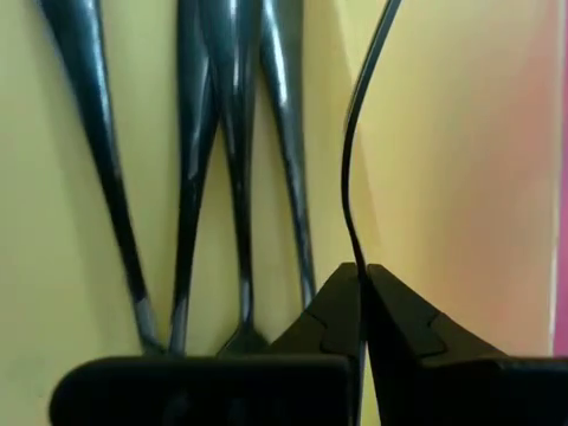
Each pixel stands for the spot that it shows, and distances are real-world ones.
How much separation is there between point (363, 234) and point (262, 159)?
0.174ft

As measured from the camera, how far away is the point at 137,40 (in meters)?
0.10

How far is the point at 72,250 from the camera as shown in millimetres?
106

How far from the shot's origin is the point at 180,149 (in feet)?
0.36

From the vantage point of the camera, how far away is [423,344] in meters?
0.06

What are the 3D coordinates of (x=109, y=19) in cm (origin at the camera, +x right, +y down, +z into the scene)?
(-4.1, -4.6, 9.7)

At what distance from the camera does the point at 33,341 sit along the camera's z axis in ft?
0.36

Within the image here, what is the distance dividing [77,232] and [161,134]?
0.03 m

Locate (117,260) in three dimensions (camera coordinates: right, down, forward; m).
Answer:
(-0.046, 0.013, 0.112)

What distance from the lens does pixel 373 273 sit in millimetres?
94

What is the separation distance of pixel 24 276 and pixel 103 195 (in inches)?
1.09

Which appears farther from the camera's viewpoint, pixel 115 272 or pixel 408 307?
pixel 115 272

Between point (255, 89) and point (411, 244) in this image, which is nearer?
point (255, 89)

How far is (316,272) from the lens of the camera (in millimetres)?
143

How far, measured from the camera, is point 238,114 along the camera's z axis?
4.45 inches

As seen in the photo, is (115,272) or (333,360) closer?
(333,360)

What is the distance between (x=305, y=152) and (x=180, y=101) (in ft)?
0.14

